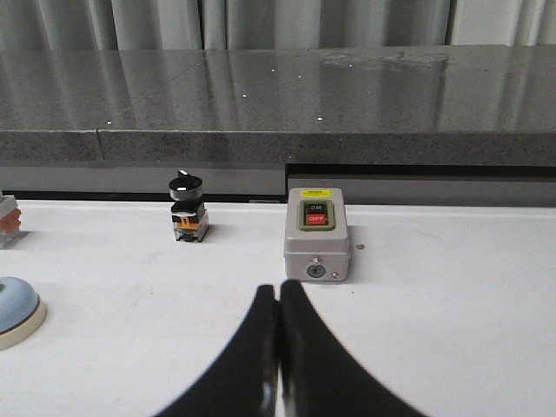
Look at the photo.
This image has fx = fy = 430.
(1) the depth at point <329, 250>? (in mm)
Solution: 378 mm
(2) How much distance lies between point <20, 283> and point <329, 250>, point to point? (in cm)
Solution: 26.2 cm
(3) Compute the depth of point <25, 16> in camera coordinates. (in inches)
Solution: 43.8 in
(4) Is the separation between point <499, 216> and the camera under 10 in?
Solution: No
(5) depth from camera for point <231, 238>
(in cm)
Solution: 47.2 cm
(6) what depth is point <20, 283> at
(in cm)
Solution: 36.0 cm
